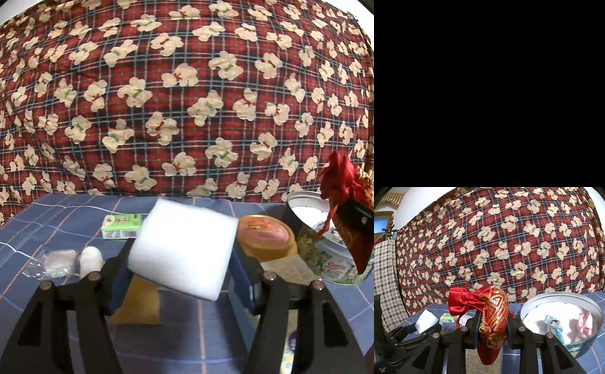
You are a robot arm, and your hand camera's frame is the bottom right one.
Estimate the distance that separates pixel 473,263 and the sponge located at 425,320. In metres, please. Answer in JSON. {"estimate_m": 0.320}
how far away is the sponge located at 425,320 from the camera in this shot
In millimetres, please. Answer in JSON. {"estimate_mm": 147}
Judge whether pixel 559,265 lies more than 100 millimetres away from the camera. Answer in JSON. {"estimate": true}
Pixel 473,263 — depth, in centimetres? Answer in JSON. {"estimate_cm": 41.9}
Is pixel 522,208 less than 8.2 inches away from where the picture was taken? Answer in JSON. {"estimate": false}
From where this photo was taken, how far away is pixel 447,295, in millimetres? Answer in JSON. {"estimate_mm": 524}
